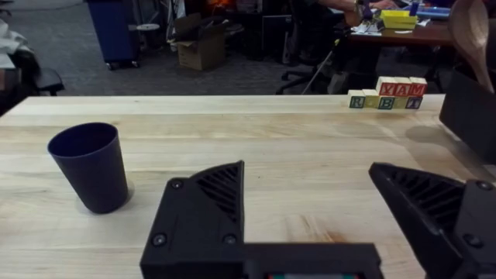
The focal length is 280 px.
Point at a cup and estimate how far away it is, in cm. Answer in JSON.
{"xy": [88, 167], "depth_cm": 31.6}
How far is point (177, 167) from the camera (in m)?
0.42
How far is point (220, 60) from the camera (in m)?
2.71
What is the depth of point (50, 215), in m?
0.35
